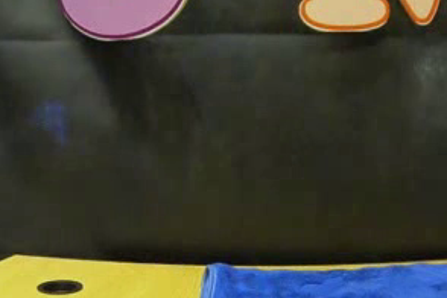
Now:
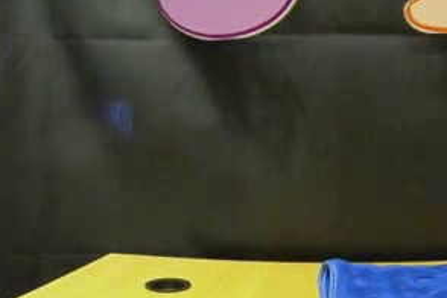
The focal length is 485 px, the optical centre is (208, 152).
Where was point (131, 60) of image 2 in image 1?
[32, 61]
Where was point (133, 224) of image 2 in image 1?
[36, 225]
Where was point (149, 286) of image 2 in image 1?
[42, 288]
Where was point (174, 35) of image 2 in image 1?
[74, 36]
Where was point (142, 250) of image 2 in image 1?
[44, 251]
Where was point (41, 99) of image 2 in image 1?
out of view
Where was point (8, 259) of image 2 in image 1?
out of view
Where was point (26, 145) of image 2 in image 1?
out of view
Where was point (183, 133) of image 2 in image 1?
[79, 134]
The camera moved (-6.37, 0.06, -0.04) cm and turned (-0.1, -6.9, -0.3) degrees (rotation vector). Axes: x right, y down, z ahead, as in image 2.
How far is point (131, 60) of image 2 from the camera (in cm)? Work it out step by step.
Match in image 1: (32, 61)
Lens distortion: too large to triangulate
Depth: about 69.3 cm
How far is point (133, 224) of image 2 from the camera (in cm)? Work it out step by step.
Match in image 1: (36, 225)
Lens distortion: too large to triangulate
Depth: about 69.7 cm
